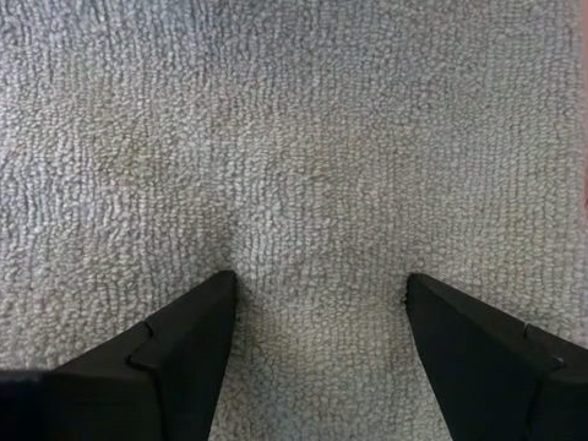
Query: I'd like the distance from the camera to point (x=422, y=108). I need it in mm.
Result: Approx. 119 millimeters
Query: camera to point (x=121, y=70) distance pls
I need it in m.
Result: Approx. 0.113 meters
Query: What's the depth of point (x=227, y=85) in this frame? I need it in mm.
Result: Approx. 114 millimeters
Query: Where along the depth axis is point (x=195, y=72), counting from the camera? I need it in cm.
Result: Approx. 11.4 centimeters
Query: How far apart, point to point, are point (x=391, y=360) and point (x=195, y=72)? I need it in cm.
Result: Approx. 9.9 centimeters
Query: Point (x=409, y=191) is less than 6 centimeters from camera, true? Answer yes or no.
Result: No
